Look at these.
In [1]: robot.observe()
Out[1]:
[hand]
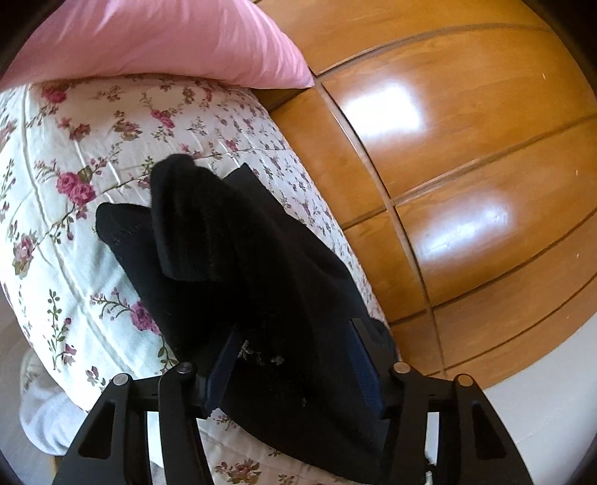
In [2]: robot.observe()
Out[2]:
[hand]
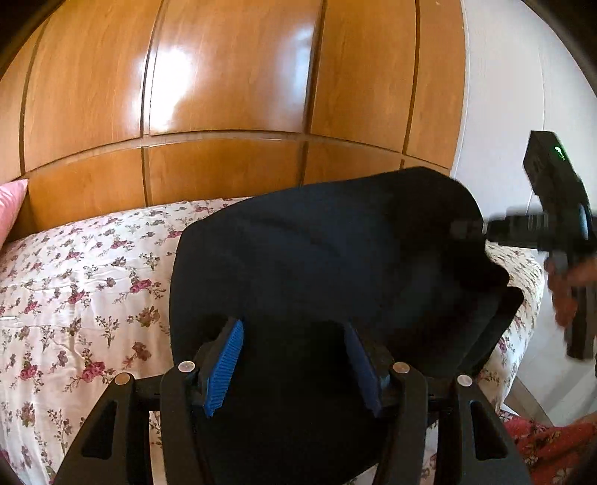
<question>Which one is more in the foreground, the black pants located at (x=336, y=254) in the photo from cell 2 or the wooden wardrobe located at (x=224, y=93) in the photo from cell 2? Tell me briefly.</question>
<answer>the black pants</answer>
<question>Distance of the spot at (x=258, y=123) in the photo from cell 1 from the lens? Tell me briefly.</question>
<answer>About 38.7 centimetres from the camera.</answer>
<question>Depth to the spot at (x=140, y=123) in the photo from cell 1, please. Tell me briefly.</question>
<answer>About 13.5 centimetres.</answer>
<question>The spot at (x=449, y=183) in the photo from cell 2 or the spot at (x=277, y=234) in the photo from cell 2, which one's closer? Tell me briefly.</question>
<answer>The spot at (x=277, y=234) in the photo from cell 2 is the nearer one.</answer>
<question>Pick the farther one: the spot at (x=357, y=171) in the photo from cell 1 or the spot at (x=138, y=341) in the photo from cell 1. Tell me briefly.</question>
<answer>The spot at (x=357, y=171) in the photo from cell 1, it's more distant.</answer>
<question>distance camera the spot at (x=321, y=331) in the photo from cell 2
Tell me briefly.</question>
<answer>Roughly 13.2 centimetres from the viewpoint.</answer>
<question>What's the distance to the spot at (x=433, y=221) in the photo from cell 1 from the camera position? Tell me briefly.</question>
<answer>About 54.1 centimetres from the camera.</answer>
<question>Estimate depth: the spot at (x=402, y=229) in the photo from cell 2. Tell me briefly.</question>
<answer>The depth is 18.9 centimetres.</answer>
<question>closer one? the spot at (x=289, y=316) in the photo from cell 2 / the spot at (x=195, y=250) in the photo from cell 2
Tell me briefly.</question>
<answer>The nearer one is the spot at (x=289, y=316) in the photo from cell 2.</answer>
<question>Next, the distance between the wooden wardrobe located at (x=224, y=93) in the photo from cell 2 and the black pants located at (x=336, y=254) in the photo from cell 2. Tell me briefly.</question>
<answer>About 44.6 centimetres, straight-line.</answer>
